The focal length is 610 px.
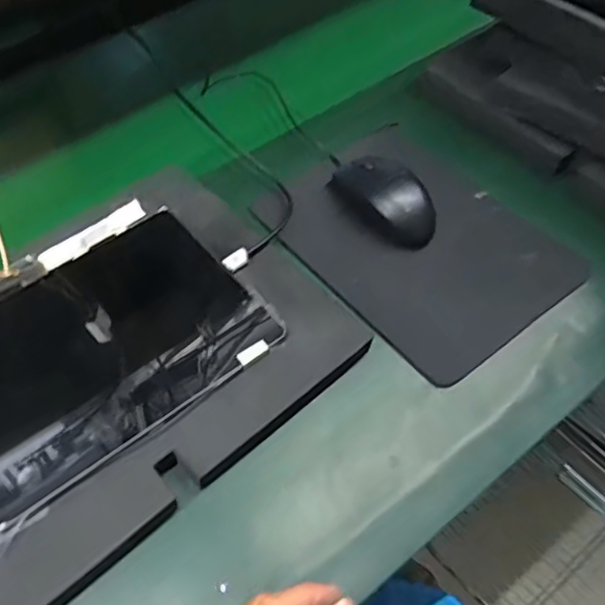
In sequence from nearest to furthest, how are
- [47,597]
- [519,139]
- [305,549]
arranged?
[47,597], [305,549], [519,139]

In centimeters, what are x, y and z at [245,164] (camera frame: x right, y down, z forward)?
(-5.8, -13.3, 61.5)

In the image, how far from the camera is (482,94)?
697 mm

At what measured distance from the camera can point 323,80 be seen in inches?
62.71

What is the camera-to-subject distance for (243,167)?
61.5 centimetres

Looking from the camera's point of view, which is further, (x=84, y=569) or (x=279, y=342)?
(x=279, y=342)

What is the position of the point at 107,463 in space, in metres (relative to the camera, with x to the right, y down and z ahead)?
(-0.137, 0.113, 0.407)

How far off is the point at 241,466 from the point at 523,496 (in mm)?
739

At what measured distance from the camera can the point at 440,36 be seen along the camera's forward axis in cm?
143.8

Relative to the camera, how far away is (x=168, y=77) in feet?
3.223

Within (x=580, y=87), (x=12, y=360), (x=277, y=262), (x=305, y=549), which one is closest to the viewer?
(x=305, y=549)

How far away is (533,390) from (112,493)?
34.6cm

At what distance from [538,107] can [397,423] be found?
36.7 centimetres

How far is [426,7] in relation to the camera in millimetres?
1411

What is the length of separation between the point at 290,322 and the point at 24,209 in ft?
2.097

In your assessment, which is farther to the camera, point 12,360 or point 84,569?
point 12,360

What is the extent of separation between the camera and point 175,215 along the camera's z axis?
546 mm

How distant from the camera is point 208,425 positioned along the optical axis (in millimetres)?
442

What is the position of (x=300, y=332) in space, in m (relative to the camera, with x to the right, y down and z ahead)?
(-0.004, 0.025, 0.497)

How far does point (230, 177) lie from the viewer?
61.0 cm

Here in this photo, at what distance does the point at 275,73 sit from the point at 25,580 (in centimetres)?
142.9

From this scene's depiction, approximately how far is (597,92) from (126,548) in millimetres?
562

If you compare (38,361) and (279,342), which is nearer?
(279,342)
